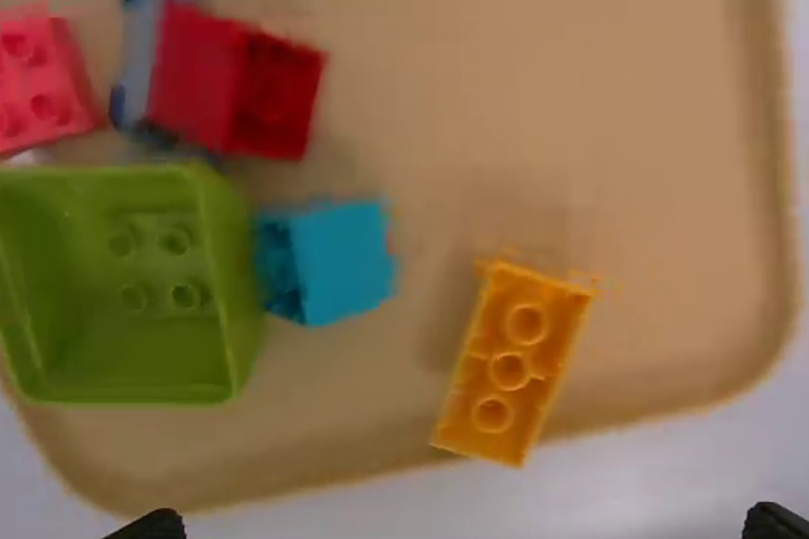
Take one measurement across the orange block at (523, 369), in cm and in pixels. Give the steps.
Actual size ≈ 3.2 cm
Edge pixels: (460, 350), (560, 381)
Size in the image = √((560 − 460)² + (381 − 350)²) = 105 px
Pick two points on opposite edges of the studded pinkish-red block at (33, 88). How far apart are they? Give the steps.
Actual size ≈ 3.8 cm
Edge pixels: (20, 7), (42, 144)
Size in the image = √((42 − 20)² + (144 − 7)²) = 139 px
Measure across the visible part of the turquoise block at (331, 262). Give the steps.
Actual size ≈ 4.0 cm
Edge pixels: (257, 272), (392, 254)
Size in the image = √((392 − 257)² + (272 − 254)²) = 136 px
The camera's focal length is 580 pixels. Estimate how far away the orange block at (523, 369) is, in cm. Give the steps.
Distance = focal length × actual size / size in the image = 580 × 3.2 / 105 = 17.7 cm
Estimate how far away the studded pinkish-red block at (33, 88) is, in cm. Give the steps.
Distance = focal length × actual size / size in the image = 580 × 3.8 / 139 = 15.9 cm
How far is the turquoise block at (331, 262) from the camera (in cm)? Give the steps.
Distance = focal length × actual size / size in the image = 580 × 4.0 / 136 = 17.1 cm
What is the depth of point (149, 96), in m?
0.156
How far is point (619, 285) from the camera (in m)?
0.188
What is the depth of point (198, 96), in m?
0.150
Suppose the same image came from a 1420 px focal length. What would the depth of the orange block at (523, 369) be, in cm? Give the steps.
Distance = focal length × actual size / size in the image = 1420 × 3.2 / 105 = 43.3 cm
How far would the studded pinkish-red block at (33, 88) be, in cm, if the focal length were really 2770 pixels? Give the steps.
Distance = focal length × actual size / size in the image = 2770 × 3.8 / 139 = 75.7 cm
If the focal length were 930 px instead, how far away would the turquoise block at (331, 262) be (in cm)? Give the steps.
Distance = focal length × actual size / size in the image = 930 × 4.0 / 136 = 27.4 cm
